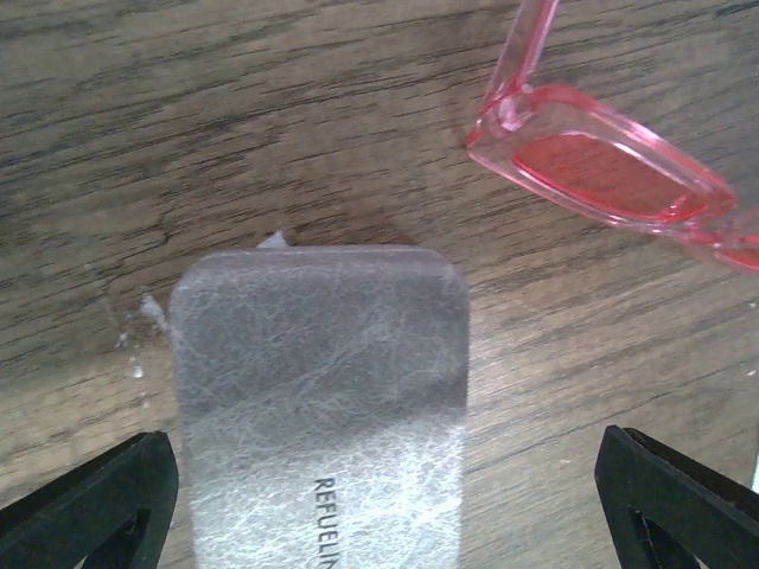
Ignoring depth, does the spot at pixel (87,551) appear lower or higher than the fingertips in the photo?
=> lower
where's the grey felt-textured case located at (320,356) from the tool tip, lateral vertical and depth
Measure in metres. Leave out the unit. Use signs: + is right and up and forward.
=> [-0.014, 0.016, 0.013]
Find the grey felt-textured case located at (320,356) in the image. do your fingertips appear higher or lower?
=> lower
